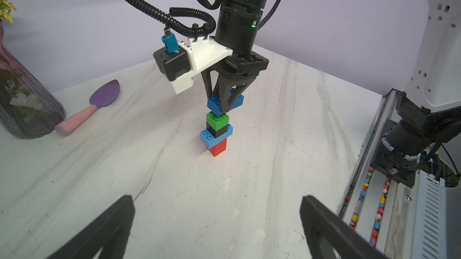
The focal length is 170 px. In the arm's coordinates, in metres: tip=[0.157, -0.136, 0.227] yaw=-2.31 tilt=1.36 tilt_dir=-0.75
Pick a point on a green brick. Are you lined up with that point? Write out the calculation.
Green brick: at (217, 122)
Going straight down, the gripper lands: below the picture
Offset right in the picture: about 0.000 m
Offset up in the picture: about 0.184 m
Picture right, in the arm's axes = (cos(yaw), sin(yaw)) = (cos(-2.31), sin(-2.31)) = (-0.674, -0.739)
Picture up, in the arm's axes = (-sin(yaw), cos(yaw)) = (0.739, -0.674)
Move = offset right * picture right + offset up * picture up = 0.000 * (-0.674, -0.739) + 0.184 * (0.739, -0.674) = (0.136, -0.124) m
New position = tip + move = (0.157, -0.136) + (0.136, -0.124) = (0.293, -0.260) m
Length of the move = sqrt(0.136^2 + (-0.124)^2) = 0.184 m
Lined up (within 0.02 m)? 0.184 >= 0.02, so no
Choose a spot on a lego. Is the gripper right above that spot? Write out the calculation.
Lego: at (211, 141)
Going straight down, the gripper lands: below the picture
Offset right in the picture: about -0.011 m
Offset up in the picture: about 0.180 m
Picture right, in the arm's axes = (cos(yaw), sin(yaw)) = (cos(-2.31), sin(-2.31)) = (-0.674, -0.739)
Picture up, in the arm's axes = (-sin(yaw), cos(yaw)) = (0.739, -0.674)
Move = offset right * picture right + offset up * picture up = -0.011 * (-0.674, -0.739) + 0.180 * (0.739, -0.674) = (0.140, -0.113) m
New position = tip + move = (0.157, -0.136) + (0.140, -0.113) = (0.297, -0.249) m
Length of the move = sqrt(0.140^2 + (-0.113)^2) = 0.180 m
Lined up (within 0.02 m)? 0.180 >= 0.02, so no
